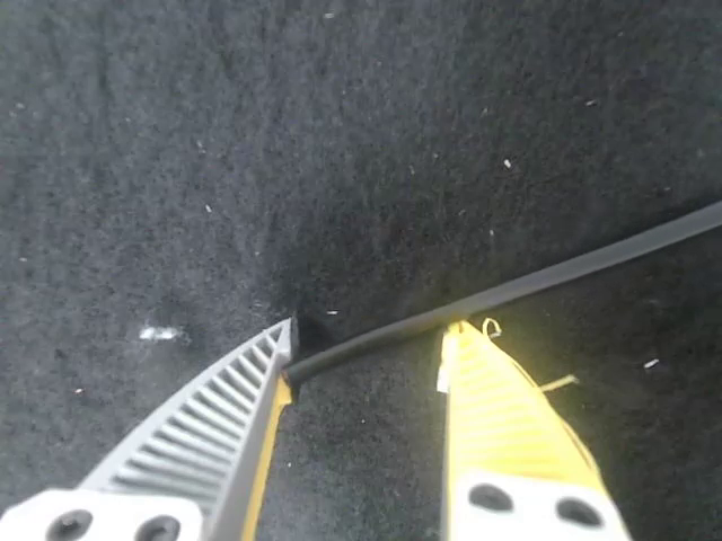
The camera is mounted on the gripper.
depth of the surface at (117, 322) (centimeters):
12
the surface at (253, 112) distance to camera (centimeters):
11
the surface at (300, 415) → the surface at (123, 60) length (centimeters):
9
the surface at (123, 60) range from camera (centimeters):
11
the surface at (253, 112) to the surface at (159, 189) straight line (centimeters):
3
